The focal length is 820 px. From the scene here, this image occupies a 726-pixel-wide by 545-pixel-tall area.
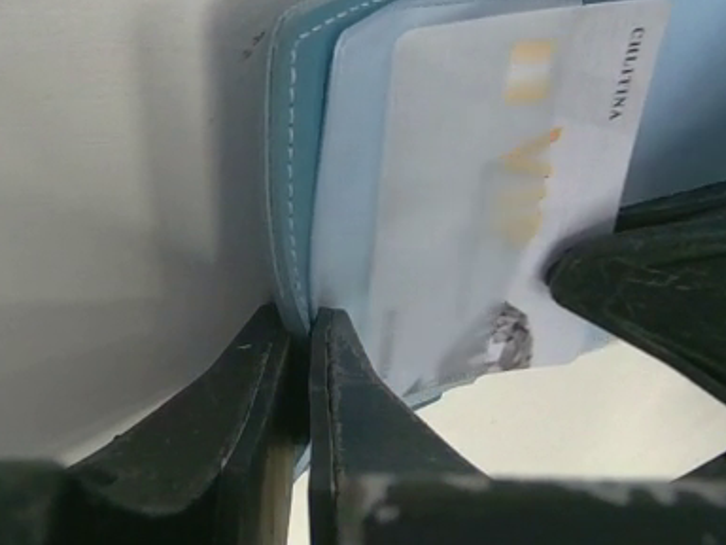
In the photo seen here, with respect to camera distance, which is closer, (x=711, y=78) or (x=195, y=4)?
(x=195, y=4)

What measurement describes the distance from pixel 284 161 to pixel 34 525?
0.09 metres

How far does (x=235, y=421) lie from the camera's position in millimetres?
91

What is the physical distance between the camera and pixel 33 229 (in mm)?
112

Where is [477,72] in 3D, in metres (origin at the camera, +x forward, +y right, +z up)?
(0.132, 0.018, 0.032)

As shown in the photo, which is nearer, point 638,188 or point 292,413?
point 292,413

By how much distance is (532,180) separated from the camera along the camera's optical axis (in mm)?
152

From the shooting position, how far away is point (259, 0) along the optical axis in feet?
0.38

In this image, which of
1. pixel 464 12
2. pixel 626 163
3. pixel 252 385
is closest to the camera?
pixel 252 385

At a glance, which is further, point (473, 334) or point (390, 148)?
point (473, 334)

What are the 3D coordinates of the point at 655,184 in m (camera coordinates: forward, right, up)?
(0.175, 0.062, 0.019)

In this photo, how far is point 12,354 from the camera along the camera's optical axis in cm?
12.1

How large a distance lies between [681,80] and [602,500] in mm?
145

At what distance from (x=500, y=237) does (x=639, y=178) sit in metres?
0.04

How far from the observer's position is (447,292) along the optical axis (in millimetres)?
157

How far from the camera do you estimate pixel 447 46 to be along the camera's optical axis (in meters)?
0.13

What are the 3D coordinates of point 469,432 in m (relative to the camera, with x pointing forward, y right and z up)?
(0.218, 0.028, -0.042)

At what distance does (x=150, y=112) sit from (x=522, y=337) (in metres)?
0.10

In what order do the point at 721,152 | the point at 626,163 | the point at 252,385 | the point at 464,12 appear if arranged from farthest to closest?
the point at 721,152, the point at 626,163, the point at 464,12, the point at 252,385

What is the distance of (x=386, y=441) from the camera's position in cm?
8.5

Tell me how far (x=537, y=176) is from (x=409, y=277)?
30 millimetres

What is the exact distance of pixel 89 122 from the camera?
4.28 inches

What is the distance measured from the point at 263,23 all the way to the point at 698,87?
9.5cm
